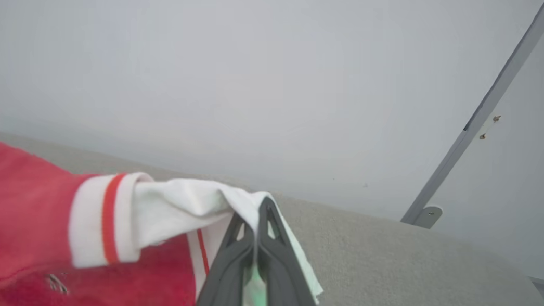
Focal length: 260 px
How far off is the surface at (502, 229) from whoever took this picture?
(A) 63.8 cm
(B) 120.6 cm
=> A
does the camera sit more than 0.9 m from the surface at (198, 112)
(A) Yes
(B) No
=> B
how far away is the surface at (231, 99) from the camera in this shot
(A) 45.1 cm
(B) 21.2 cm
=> A
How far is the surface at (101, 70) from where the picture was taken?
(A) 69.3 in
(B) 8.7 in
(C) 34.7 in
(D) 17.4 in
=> D
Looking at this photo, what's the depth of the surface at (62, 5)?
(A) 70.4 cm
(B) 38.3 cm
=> B
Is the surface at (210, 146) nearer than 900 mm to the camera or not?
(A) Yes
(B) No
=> A
